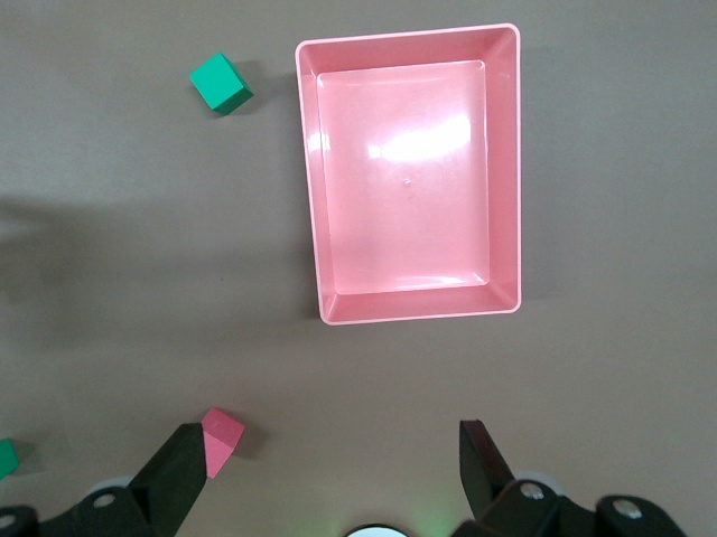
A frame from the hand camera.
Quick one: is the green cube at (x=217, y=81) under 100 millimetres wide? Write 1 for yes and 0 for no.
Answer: 1
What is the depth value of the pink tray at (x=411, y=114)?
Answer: Around 561 millimetres.
